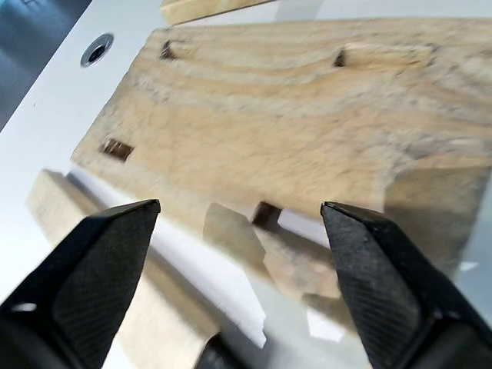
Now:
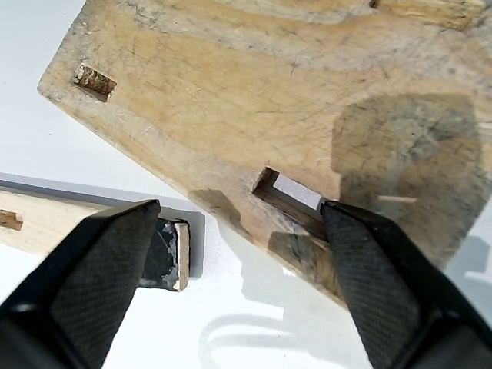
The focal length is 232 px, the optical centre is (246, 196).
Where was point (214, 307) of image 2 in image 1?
out of view
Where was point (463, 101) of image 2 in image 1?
moved
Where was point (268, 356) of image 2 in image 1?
out of view
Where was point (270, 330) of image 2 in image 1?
out of view
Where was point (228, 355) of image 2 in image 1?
out of view
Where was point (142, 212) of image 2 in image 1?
on the gripper
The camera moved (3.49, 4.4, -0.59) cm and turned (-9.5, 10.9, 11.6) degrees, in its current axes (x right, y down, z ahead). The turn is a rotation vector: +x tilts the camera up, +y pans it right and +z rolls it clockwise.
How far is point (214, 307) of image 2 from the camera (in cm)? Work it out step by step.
Same point in image 1: out of view, so can't triangulate
Depth by eye ≈ 12.0 cm
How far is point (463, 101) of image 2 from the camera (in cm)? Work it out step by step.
Same point in image 1: it moved, so can't triangulate
Depth by eye ≈ 8.3 cm
